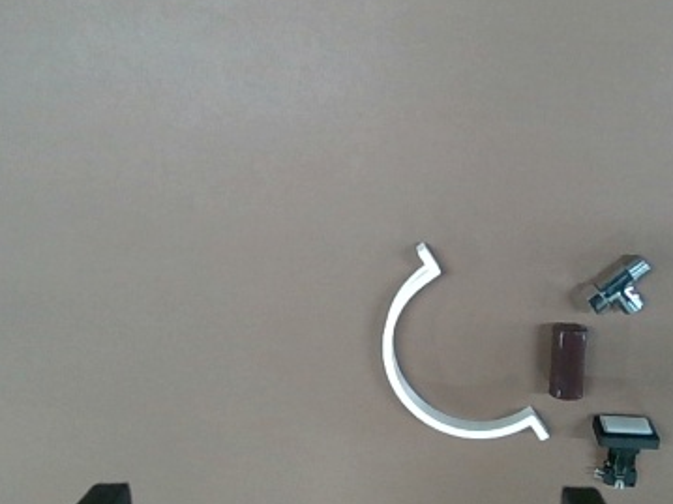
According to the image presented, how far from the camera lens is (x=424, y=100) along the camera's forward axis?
0.61 m

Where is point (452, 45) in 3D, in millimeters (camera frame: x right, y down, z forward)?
(97, -171, 596)

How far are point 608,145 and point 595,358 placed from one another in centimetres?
18.5

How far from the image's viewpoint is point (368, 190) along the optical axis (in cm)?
62.5

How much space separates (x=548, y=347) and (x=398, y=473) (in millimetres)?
179

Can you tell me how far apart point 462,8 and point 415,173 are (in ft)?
0.46

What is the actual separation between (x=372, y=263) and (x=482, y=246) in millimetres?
97

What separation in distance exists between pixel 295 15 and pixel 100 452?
0.44 metres

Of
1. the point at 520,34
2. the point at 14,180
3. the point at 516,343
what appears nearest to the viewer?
the point at 520,34

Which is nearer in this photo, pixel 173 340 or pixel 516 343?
pixel 516 343

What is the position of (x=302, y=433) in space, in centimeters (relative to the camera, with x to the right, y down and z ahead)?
(-3.0, 16.7, 67.0)

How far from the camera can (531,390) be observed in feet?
2.08

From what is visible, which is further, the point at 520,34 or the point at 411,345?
the point at 411,345

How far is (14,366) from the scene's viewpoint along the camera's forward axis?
69.9 centimetres

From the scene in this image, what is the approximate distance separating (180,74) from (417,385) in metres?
0.34

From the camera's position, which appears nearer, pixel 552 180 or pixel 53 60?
pixel 552 180

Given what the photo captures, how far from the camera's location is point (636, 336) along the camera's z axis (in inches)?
24.10

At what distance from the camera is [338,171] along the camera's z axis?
0.63 metres

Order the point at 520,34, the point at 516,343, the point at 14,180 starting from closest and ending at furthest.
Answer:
the point at 520,34 → the point at 516,343 → the point at 14,180

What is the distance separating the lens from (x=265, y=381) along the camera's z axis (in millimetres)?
666

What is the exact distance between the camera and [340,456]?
66.8cm

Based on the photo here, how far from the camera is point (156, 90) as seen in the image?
637 millimetres

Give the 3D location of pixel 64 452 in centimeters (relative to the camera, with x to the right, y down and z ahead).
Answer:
(-25.6, 19.0, 70.6)
